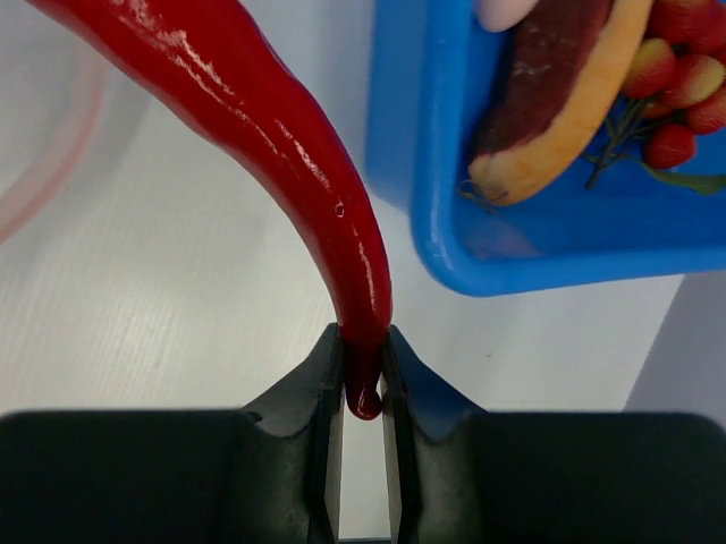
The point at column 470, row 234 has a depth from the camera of 10.6 inches.
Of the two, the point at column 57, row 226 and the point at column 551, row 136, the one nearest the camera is the point at column 57, row 226.
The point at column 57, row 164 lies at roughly 8.7 inches from the camera.
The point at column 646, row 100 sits 13.5 inches from the camera.
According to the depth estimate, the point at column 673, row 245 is 10.7 inches from the camera.
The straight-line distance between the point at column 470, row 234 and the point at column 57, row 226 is 9.0 inches.
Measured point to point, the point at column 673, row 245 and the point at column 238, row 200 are 10.5 inches apart.
